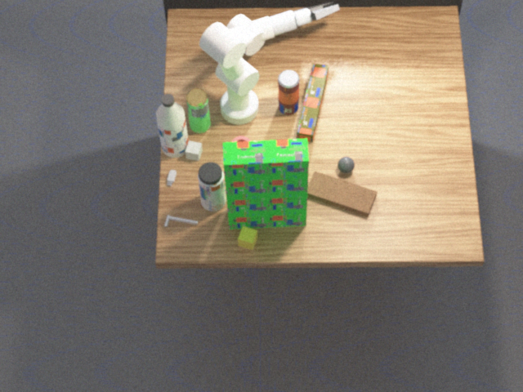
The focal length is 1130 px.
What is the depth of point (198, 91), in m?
2.79
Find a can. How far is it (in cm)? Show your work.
Position in the image: (288, 92)
Edges: (278, 92), (298, 92)
Apparent span = 298 - 278 = 20 px
True span ≈ 5.1 cm
Depth = focal length * true span / apparent span = 1130 * 5.1 / 20 = 288.1 cm
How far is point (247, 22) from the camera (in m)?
2.91
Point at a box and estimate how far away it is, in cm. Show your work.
Position in the image: (266, 183)
Edges: (226, 185), (307, 182)
Apparent span = sqrt((307 - 226)^2 + (185 - 182)^2) = 81 px
True span ≈ 18.6 cm
Depth = focal length * true span / apparent span = 1130 * 18.6 / 81 = 259.5 cm
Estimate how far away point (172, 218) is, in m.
2.77
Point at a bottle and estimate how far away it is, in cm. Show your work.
Position in the image: (172, 127)
Edges: (158, 127), (186, 123)
Apparent span = sqrt((186 - 158)^2 + (127 - 123)^2) = 28 px
True span ≈ 6.7 cm
Depth = focal length * true span / apparent span = 1130 * 6.7 / 28 = 270.4 cm
